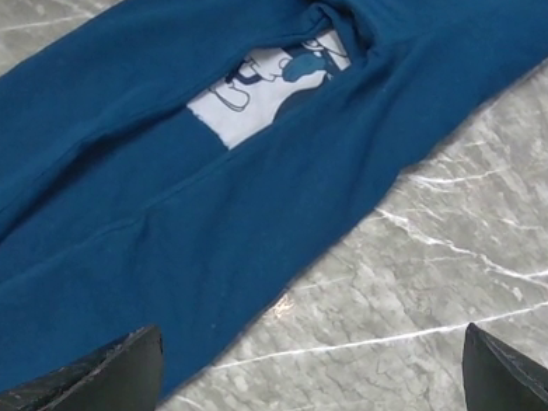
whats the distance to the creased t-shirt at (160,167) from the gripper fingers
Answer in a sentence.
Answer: From the end effector fingertips to the creased t-shirt it is 0.246 m.
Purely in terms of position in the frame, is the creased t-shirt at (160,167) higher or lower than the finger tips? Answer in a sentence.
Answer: The creased t-shirt at (160,167) is higher in the frame.
